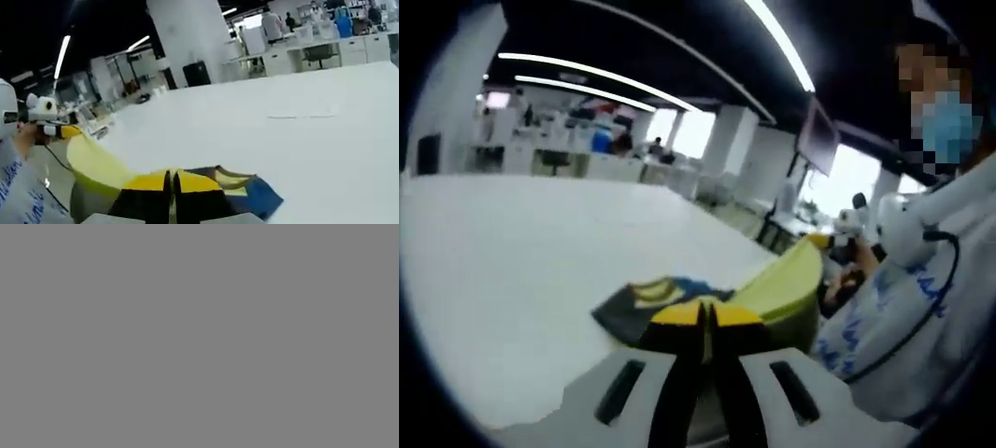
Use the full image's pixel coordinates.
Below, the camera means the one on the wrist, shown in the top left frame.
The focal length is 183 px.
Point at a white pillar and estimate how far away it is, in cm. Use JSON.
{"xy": [190, 31], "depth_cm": 318.7}
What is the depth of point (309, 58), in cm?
253.3
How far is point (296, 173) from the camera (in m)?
0.328
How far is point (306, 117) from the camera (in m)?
0.525
